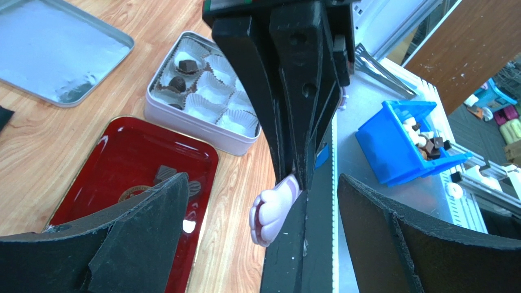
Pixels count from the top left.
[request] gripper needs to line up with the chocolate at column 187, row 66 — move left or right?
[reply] left
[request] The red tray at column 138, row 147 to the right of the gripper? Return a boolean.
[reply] false
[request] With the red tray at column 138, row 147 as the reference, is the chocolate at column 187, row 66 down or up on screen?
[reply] up
